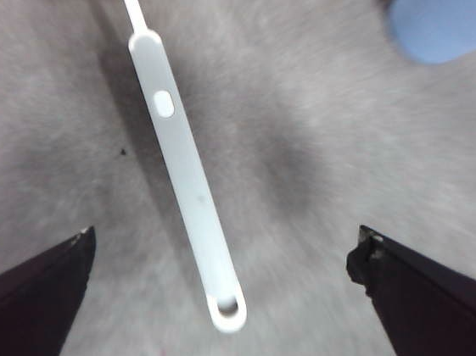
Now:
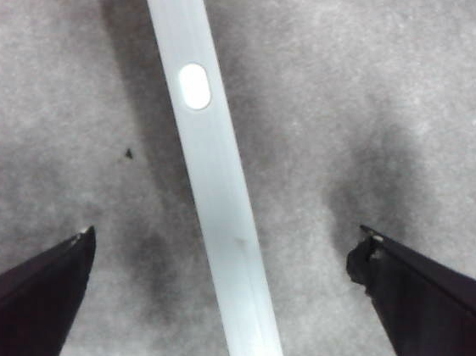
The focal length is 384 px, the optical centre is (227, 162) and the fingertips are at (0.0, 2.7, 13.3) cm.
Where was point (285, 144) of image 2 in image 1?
[226, 139]
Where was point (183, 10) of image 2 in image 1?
[153, 59]
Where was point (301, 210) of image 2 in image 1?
[240, 180]
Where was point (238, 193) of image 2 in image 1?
[196, 169]
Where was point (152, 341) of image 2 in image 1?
[148, 274]
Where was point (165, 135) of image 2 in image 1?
[147, 138]
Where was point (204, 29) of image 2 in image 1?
[167, 69]
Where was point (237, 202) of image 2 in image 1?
[196, 174]
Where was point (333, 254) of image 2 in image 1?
[263, 208]
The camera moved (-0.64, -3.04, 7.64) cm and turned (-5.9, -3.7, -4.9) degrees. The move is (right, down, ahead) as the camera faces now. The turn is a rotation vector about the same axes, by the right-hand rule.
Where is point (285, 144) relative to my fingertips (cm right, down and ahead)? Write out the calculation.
In image 1: (226, 139)
Lens distortion: small
Corrected for the turn = (226, 139) rotated by (5.9, 3.7, 4.9) degrees = (255, 100)
Parallax in y = 100 − 144 = -44 px
Pixels from centre = 100 − 162 = -62 px
Depth = (focal length × move down − pixels from centre × move ahead) ÷ parallax = (384 × (-3.04) − (-62) × 7.64) ÷ (-44) = (-1167.36 − (-473.68)) ÷ (-44) = -693.68 ÷ (-44) = 15.8 cm
Right of the camera = (x − centre x) × depth ÷ focal length = (285 − 227) × 15.8 ÷ 384 = 2.4 cm
Down from the camera = (y − centre y) × depth ÷ focal length = (144 − 162) × 15.8 ÷ 384 = -0.7 cm
From the fingertips = (right, down, depth) − fingertips = (2.4, -0.7, 15.8) − (0.0, 2.7, 13.3) = (2.4, -3.4, 2.5) cm
Between the fingers? no
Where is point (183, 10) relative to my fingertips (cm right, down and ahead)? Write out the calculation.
In image 1: (153, 59)
Lens distortion: small
Corrected for the turn = (153, 59) rotated by (5.9, 3.7, 4.9) degrees = (187, 11)
Parallax in x = 187 − 183 = 4 px, too small to triangulate
Estimated depth ≈ 13.6 cm
Right of the camera = (x − centre x) × depth ÷ focal length = (183 − 227) × 13.6 ÷ 384 = -1.6 cm
Down from the camera = (y − centre y) × depth ÷ focal length = (10 − 162) × 13.6 ÷ 384 = -5.4 cm
From the fingertips = (right, down, depth) − fingertips = (-1.6, -5.4, 13.6) − (0.0, 2.7, 13.3) = (-1.6, -8.1, 0.3) cm
Between the fingers? no
